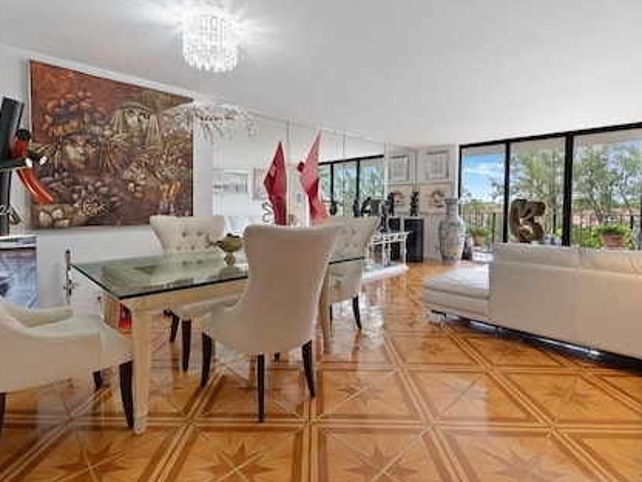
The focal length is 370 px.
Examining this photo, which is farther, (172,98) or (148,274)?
(172,98)

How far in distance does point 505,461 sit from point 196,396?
5.14ft

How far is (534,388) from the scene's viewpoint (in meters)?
2.32

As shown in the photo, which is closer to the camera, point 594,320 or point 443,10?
point 443,10

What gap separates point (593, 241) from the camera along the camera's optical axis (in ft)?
19.6

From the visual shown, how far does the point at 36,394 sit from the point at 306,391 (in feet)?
5.09

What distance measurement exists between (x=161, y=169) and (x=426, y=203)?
5.34 metres

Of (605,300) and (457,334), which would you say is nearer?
(605,300)

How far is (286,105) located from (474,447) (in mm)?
3795

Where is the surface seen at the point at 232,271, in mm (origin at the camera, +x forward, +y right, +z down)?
(2252, -548, 173)

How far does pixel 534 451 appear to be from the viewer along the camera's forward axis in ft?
5.71

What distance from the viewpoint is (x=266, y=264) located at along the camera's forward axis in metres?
1.71

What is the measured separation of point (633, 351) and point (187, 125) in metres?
3.38

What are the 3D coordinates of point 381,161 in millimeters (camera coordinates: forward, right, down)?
(7000, 1156, -1560)

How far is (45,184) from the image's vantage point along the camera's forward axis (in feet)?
9.61

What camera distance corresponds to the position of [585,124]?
5.22 metres

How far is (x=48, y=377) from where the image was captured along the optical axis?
5.18 ft

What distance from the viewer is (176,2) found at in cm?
205

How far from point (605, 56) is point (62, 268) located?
4.83 metres

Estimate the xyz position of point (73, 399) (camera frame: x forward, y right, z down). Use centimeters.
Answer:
(209, -139, 87)

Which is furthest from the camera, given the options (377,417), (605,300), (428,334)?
(428,334)

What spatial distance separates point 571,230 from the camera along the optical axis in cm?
620

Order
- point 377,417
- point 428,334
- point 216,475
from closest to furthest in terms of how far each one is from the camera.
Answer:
point 216,475, point 377,417, point 428,334
